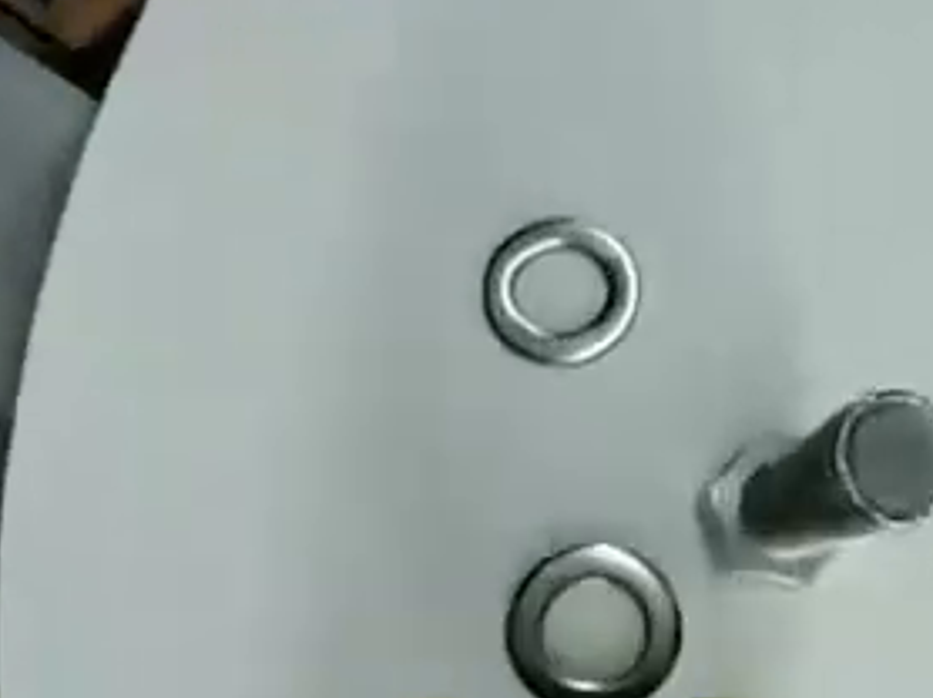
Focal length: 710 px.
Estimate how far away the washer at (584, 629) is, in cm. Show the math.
Physical size ≈ 3.6 cm
Endpoints: (508, 629), (679, 629)
Size in the image = 679 − 508 = 171 px
Depth = focal length × physical size / size in the image = 710 × 3.6 / 171 = 14.9 cm
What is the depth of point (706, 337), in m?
0.158
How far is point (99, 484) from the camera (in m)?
0.156
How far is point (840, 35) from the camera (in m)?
0.182
